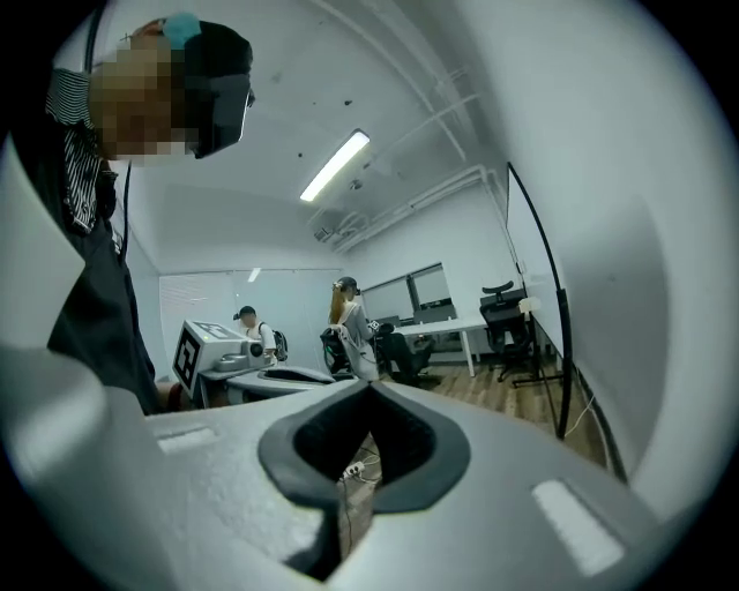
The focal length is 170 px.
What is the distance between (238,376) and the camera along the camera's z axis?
15.6cm

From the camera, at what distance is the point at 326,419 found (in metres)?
0.07

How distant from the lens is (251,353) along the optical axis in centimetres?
18.9

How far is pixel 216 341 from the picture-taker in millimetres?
158

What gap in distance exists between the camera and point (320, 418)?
0.07 metres

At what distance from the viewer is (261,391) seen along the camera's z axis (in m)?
0.14

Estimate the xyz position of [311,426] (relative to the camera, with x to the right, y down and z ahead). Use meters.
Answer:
(-0.025, 0.056, 0.061)

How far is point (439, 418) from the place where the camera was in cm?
6.2

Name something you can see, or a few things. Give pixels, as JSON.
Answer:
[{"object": "backpack", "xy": [281, 346]}, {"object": "single long tube light", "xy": [335, 166]}, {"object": "capped person", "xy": [346, 330]}]

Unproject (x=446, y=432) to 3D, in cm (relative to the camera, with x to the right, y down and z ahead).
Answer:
(2.8, 5.3, 5.3)

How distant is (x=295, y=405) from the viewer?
6.9cm
